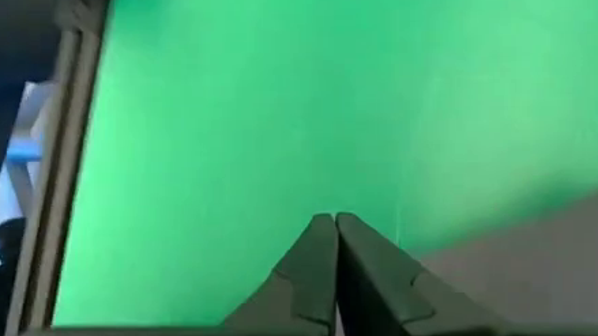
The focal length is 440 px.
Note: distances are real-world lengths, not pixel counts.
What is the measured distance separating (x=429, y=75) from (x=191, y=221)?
0.410ft

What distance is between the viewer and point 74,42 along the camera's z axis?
222 millimetres

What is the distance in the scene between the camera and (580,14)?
0.606ft

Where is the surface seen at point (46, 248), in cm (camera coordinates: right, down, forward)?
(-12.2, 3.9, 21.2)

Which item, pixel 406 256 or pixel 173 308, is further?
pixel 173 308

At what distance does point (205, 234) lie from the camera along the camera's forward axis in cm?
20.2

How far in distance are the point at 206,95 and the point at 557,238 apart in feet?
0.507

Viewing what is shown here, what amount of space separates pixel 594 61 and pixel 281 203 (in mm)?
142

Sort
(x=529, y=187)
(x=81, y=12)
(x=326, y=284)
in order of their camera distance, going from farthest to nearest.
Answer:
(x=81, y=12) → (x=529, y=187) → (x=326, y=284)

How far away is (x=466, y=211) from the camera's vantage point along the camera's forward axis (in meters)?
0.184

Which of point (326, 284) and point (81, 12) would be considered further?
point (81, 12)

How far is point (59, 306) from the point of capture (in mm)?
210

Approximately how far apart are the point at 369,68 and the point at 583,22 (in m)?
0.089

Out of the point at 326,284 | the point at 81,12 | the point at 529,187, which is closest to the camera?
the point at 326,284

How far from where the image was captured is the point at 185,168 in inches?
8.19

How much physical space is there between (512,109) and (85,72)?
0.659 feet

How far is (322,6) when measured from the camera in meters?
0.206

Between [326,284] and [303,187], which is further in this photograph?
[303,187]

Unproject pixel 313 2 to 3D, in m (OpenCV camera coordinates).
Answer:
(0.007, -0.077, 0.207)

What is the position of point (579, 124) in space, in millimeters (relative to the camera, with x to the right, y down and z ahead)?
(113, -18, 180)

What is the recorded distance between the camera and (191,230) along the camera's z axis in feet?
0.668

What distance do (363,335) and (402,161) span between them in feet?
0.390

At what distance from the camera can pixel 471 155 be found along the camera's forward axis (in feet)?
0.610
